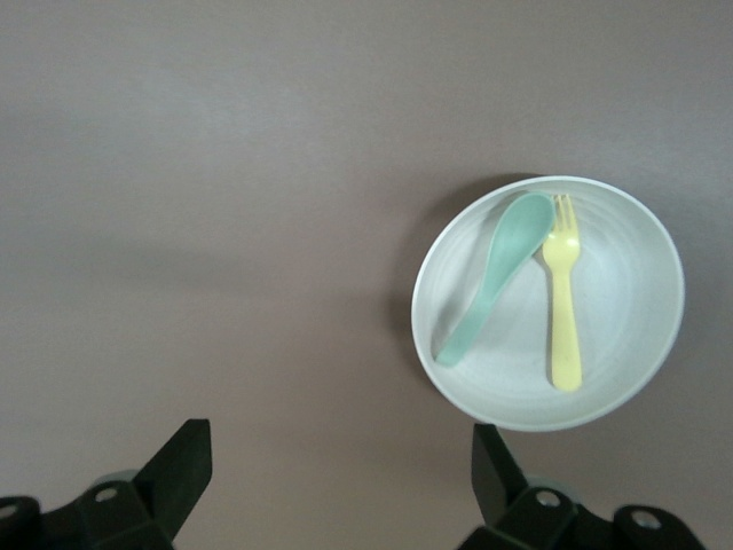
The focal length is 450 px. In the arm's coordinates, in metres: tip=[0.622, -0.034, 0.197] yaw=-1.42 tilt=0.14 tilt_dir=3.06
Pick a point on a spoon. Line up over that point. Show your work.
Spoon: pixel (525, 222)
Going straight down, the gripper lands at: (365, 301)
Gap right in the image: about 0.118 m
Gap up in the image: about 0.064 m
Image right, in the arm's axes = (cos(yaw), sin(yaw)) = (cos(-1.42), sin(-1.42)) = (0.150, -0.989)
Image up, in the arm's axes = (-sin(yaw), cos(yaw)) = (0.989, 0.150)
Move = gap right * image right + gap up * image up = 0.118 * (0.150, -0.989) + 0.064 * (0.989, 0.150) = (0.081, -0.107) m
Target = tip + move = (0.622, -0.034) + (0.081, -0.107) = (0.703, -0.141) m
Distance to move = sqrt(0.081^2 + (-0.107)^2) = 0.134 m
Lined up to begin with (within 0.02 m)? 0.134 >= 0.02, so no
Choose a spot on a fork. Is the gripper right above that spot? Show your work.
Fork: pixel (561, 249)
Going straight down, the gripper lands at: (365, 301)
Gap right in the image: about 0.146 m
Gap up in the image: about 0.044 m
Image right, in the arm's axes = (cos(yaw), sin(yaw)) = (cos(-1.42), sin(-1.42)) = (0.150, -0.989)
Image up, in the arm's axes = (-sin(yaw), cos(yaw)) = (0.989, 0.150)
Move = gap right * image right + gap up * image up = 0.146 * (0.150, -0.989) + 0.044 * (0.989, 0.150) = (0.065, -0.138) m
Target = tip + move = (0.622, -0.034) + (0.065, -0.138) = (0.687, -0.172) m
Distance to move = sqrt(0.065^2 + (-0.138)^2) = 0.153 m
Lined up (within 0.02 m)? 0.153 >= 0.02, so no
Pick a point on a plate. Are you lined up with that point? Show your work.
Plate: pixel (627, 275)
Going straight down, the gripper lands at: (365, 301)
Gap right in the image: about 0.204 m
Gap up in the image: about 0.021 m
Image right, in the arm's axes = (cos(yaw), sin(yaw)) = (cos(-1.42), sin(-1.42)) = (0.150, -0.989)
Image up, in the arm's axes = (-sin(yaw), cos(yaw)) = (0.989, 0.150)
Move = gap right * image right + gap up * image up = 0.204 * (0.150, -0.989) + 0.021 * (0.989, 0.150) = (0.051, -0.199) m
Target = tip + move = (0.622, -0.034) + (0.051, -0.199) = (0.673, -0.233) m
Distance to move = sqrt(0.051^2 + (-0.199)^2) = 0.205 m
Lined up (within 0.02 m)? 0.205 >= 0.02, so no
